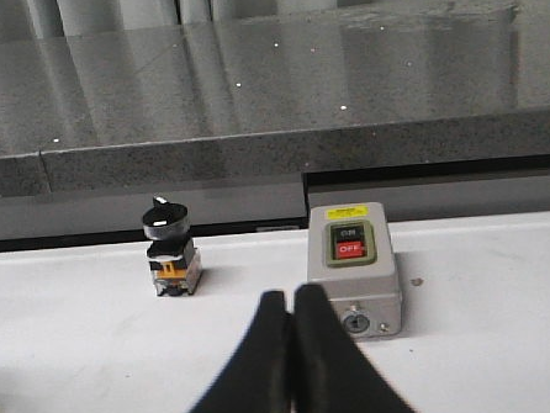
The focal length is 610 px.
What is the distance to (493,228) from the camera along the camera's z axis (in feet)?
1.66

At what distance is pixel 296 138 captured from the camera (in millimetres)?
502

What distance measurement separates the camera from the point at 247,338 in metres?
0.09

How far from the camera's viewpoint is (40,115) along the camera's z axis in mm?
644

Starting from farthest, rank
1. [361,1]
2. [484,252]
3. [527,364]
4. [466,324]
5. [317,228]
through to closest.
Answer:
[361,1]
[484,252]
[317,228]
[466,324]
[527,364]

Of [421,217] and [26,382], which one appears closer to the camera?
[26,382]

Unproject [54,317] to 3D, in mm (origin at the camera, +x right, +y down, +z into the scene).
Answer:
(-168, 84, 476)

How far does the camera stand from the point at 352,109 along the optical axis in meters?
0.53

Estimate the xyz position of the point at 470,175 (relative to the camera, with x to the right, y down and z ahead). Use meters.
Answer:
(0.168, -0.027, 0.518)

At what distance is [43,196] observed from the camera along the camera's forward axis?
0.56 m

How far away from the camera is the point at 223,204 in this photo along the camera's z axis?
550 mm

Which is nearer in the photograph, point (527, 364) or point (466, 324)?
point (527, 364)

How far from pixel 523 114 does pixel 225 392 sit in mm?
454

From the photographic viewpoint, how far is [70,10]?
44.13 inches

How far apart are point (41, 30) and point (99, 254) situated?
75.7cm

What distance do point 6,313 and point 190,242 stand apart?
155 millimetres

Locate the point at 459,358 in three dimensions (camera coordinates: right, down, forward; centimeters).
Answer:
(11.3, 9.2, 37.7)

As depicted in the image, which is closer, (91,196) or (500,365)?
(500,365)

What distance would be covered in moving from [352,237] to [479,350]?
10.6 centimetres

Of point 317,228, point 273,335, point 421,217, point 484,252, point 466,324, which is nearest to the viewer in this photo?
point 273,335

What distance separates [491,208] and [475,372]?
7.94 inches

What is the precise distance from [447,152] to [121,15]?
0.83 meters

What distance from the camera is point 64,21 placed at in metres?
1.13
